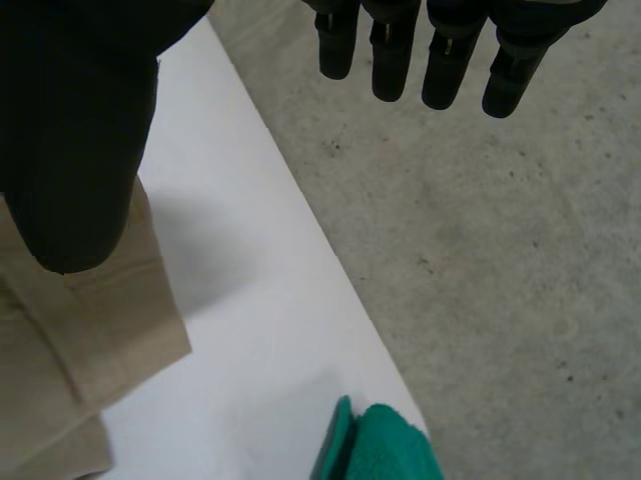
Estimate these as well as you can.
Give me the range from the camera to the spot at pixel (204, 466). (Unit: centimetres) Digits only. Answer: 19.1
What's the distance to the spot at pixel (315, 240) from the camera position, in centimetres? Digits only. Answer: 53.2
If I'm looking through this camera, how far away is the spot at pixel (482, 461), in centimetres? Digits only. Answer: 57.8
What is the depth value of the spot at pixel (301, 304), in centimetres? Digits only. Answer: 38.4
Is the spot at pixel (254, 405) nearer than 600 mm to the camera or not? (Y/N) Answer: Y
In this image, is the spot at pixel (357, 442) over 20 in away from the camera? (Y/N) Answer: N
